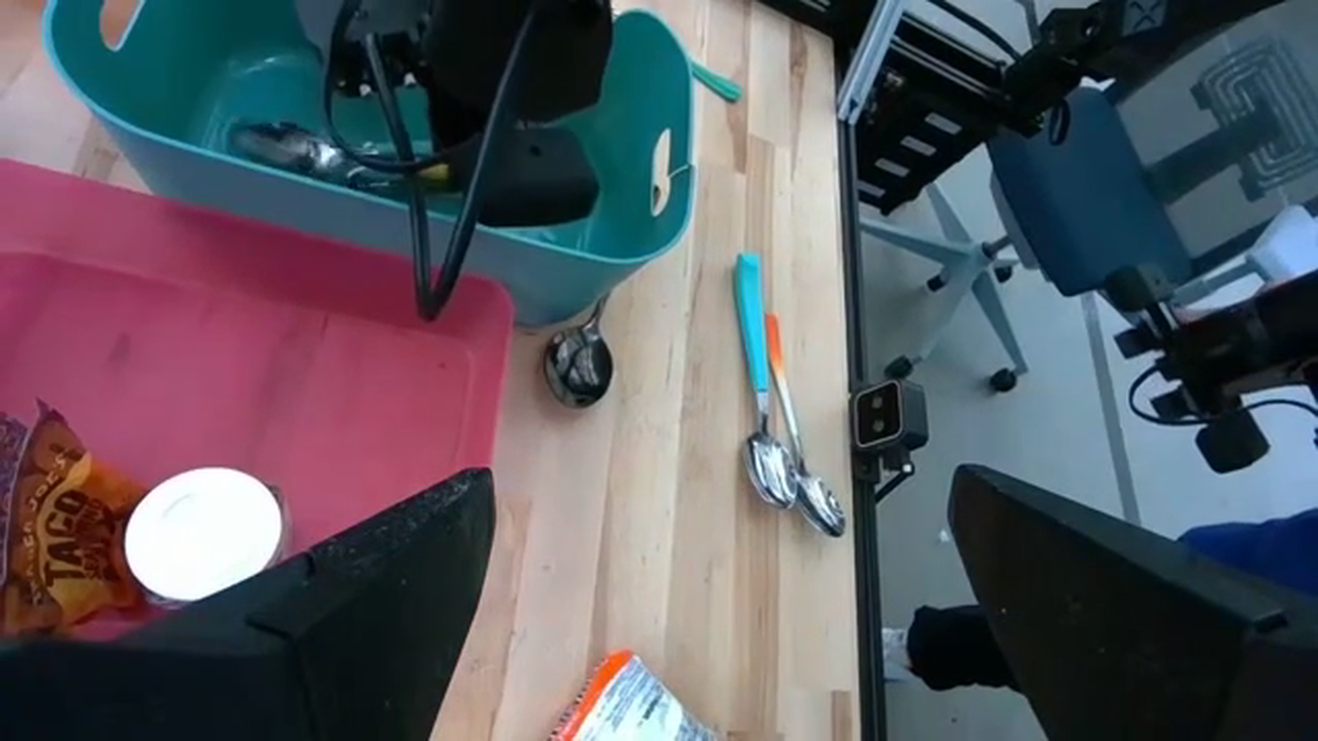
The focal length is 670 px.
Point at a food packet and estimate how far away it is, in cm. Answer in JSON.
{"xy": [66, 497], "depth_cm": 22.2}
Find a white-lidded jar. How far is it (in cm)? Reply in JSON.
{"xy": [202, 538], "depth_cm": 21.8}
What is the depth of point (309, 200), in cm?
28.6
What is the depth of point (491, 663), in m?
0.35
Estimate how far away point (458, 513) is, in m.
0.09
